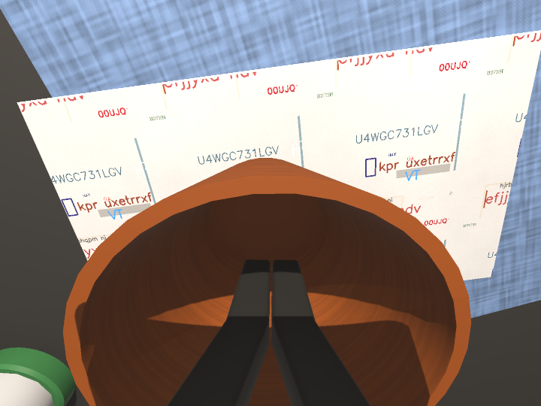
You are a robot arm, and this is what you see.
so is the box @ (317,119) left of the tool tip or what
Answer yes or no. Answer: No
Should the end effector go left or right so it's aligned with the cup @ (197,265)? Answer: Left
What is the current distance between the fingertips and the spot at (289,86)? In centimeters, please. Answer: 7.5 cm
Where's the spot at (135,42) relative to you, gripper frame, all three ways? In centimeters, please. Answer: Left: 8.9 cm, up: 9.7 cm, forward: 11.3 cm
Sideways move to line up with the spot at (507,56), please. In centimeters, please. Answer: Right: 9.6 cm
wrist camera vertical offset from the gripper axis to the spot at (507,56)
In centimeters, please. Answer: Up: 7.7 cm
